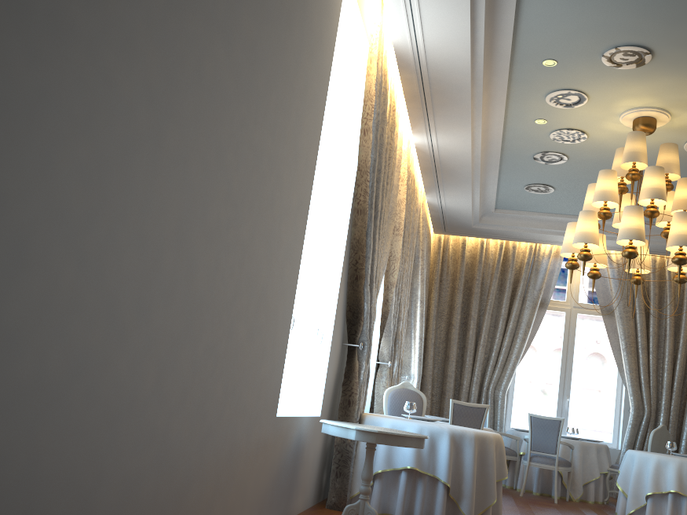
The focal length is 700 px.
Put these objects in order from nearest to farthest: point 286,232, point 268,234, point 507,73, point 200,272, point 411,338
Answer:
point 200,272
point 268,234
point 286,232
point 507,73
point 411,338

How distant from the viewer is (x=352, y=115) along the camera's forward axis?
21.1ft

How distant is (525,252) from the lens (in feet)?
40.4

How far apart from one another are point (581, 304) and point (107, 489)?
11.0 metres

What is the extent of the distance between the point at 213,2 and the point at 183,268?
1137mm

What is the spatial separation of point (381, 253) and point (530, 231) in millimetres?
5452

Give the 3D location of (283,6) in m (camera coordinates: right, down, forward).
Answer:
(-0.33, -1.38, 3.87)

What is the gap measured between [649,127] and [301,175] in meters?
4.52

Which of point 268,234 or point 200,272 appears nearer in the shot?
point 200,272

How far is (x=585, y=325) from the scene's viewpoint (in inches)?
723

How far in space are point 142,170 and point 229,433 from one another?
1.74 meters

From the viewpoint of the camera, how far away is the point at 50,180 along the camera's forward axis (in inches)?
79.2

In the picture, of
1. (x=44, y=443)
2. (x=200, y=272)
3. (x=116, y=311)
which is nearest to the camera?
(x=44, y=443)

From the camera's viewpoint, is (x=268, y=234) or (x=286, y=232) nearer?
(x=268, y=234)

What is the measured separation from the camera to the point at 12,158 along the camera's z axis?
1.85m

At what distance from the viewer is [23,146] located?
74.1 inches

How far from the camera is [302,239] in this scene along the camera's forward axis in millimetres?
4752

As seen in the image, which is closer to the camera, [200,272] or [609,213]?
[200,272]

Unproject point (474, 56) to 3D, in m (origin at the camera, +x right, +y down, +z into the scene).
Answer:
(1.18, -1.80, 6.32)

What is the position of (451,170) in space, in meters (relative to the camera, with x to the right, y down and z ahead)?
(1.42, -1.14, 9.20)

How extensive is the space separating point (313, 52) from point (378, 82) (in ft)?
6.15

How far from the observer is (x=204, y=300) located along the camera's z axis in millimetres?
3200

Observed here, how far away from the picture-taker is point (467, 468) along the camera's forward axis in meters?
5.96
